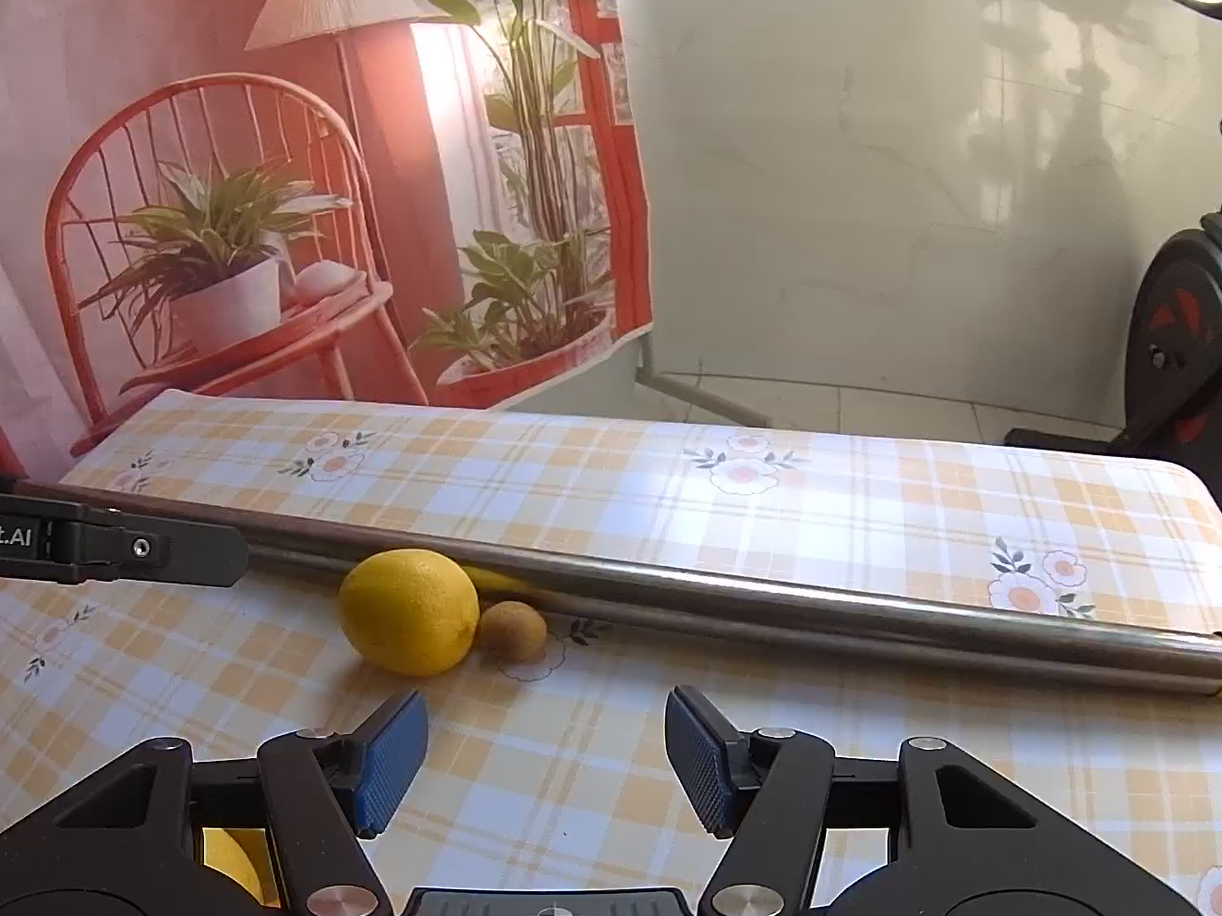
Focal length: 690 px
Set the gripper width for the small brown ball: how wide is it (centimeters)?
Around 2.9 cm
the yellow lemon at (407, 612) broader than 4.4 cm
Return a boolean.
True
